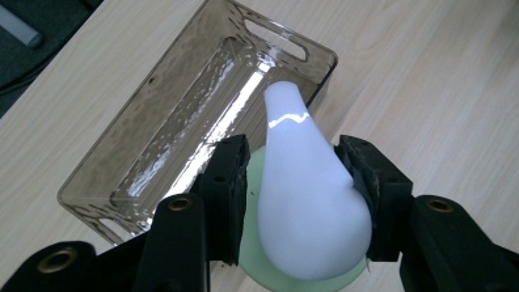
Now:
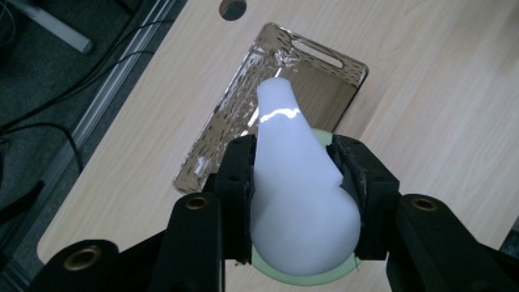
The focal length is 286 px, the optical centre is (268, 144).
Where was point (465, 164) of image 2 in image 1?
[453, 191]
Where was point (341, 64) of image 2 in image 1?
[304, 54]
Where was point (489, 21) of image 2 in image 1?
[477, 25]
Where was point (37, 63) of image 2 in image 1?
out of view
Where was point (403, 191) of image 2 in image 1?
hidden
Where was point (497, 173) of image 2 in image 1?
[490, 204]
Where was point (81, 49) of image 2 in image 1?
[27, 41]
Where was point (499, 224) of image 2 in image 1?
hidden
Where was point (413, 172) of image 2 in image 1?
hidden
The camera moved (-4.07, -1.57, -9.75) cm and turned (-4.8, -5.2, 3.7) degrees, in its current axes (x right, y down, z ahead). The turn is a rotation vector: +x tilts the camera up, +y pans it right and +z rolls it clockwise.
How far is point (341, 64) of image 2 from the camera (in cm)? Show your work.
Match in image 1: (304, 54)
Lens distortion: small
Corrected for the turn = (304, 54) rotated by (4.8, 5.2, -3.7) degrees = (325, 22)
Shift in y = 22 - 64 = -42 px
Pixels from centre = 22 - 144 = -122 px
Depth = (focal length · move down - pixels from centre · move ahead) / shift = (286 · (-1.57) - (-122) · (-9.75)) / (-42) = (-449.02 - 1189.5) / (-42) = -1638.52 / (-42) = 39.0 cm
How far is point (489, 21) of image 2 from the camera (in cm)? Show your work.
Match in image 1: (477, 25)
Lens distortion: small
Corrected for the turn = (477, 25) rotated by (4.8, 5.2, -3.7) degrees = (520, -31)
Shift in y = -31 - 21 = -52 px
Pixels from centre = -31 - 144 = -175 px
Depth = (focal length · move down - pixels from centre · move ahead) / shift = (286 · (-1.57) - (-175) · (-9.75)) / (-52) = (-449.02 - 1706.25) / (-52) = -2155.27 / (-52) = 41.4 cm
